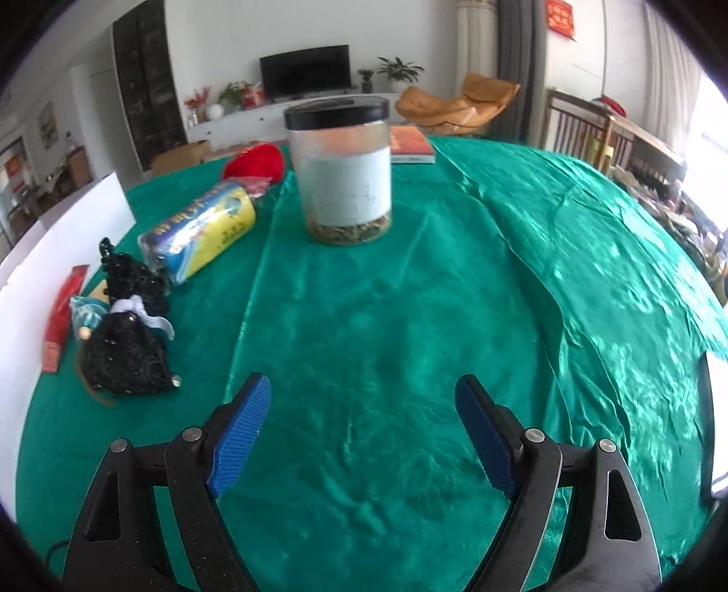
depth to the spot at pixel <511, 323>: 0.172 metres
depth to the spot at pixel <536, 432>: 0.066 metres
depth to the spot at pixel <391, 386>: 0.149 metres
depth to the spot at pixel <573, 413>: 0.122 metres
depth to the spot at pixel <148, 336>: 0.142 metres
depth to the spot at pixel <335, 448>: 0.127 metres
